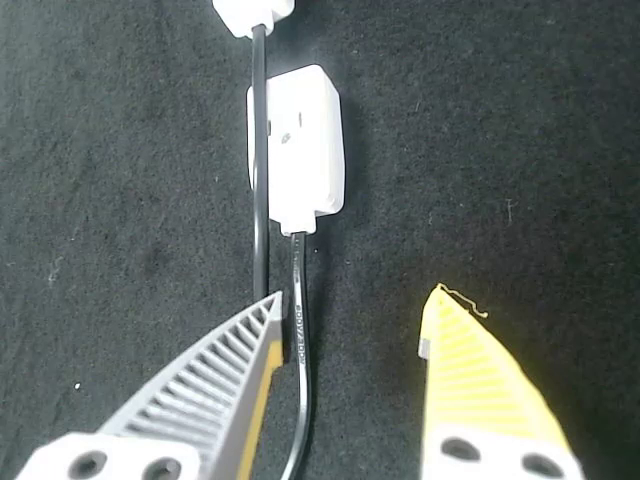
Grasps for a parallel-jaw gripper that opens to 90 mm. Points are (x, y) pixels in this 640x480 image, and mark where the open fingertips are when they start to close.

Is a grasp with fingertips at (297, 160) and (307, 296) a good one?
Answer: No

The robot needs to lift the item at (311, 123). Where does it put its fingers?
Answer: [[240, 250], [346, 67]]

